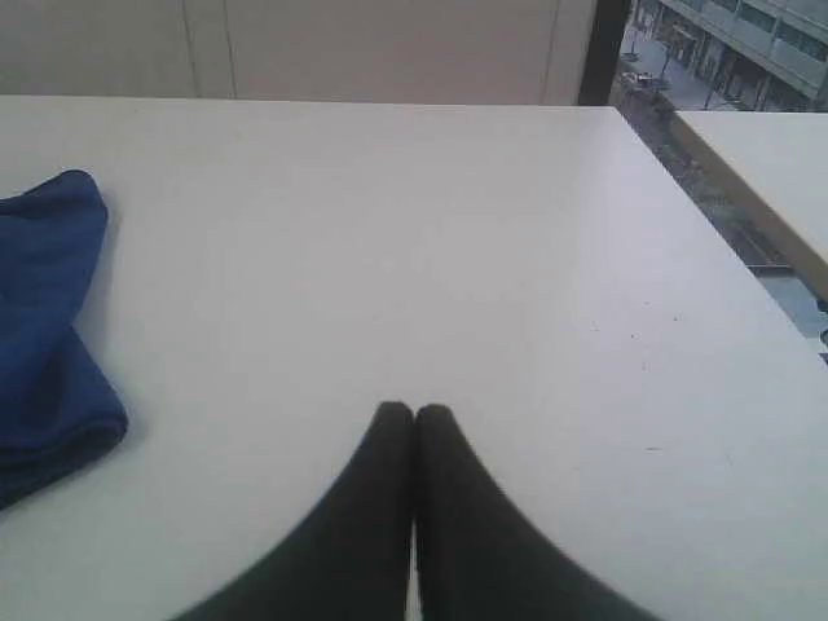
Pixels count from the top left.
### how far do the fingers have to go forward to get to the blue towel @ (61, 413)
6.8 in

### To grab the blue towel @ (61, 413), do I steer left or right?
left

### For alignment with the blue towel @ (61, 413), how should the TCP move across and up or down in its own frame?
left by 6.6 in / down by 3.8 in

